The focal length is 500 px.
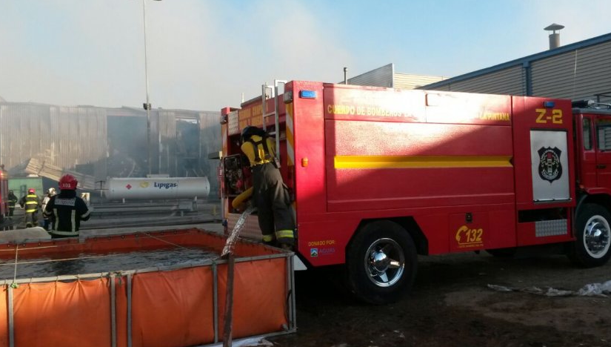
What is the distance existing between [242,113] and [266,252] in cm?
237

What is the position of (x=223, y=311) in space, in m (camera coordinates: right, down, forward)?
(-0.73, 1.22, 4.36)

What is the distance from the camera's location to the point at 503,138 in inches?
268

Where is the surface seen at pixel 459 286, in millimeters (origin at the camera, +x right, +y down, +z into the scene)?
(2165, 1587, 6977)

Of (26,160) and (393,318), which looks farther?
(26,160)

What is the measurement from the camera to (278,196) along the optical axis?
5.31 m

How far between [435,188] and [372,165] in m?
0.96

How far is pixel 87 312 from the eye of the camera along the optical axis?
382cm

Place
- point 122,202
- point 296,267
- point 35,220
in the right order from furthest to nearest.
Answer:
point 122,202 > point 35,220 > point 296,267

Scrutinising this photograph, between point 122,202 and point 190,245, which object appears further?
point 122,202

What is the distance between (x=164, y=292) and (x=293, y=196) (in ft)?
5.99

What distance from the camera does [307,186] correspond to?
542cm

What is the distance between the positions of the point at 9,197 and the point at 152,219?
6438 mm

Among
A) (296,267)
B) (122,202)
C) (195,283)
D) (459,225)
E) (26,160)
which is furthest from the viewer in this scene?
(26,160)

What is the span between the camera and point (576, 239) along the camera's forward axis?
758 centimetres

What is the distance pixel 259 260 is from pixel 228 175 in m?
2.41

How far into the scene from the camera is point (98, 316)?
3.86 m

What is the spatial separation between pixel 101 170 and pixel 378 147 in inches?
1512

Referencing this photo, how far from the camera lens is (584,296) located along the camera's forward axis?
20.1 feet

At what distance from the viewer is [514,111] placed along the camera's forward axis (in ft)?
22.7

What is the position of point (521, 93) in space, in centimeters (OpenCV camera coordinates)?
(784, -292, 1811)

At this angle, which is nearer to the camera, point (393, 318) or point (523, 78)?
point (393, 318)

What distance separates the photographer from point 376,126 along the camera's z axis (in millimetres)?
5890
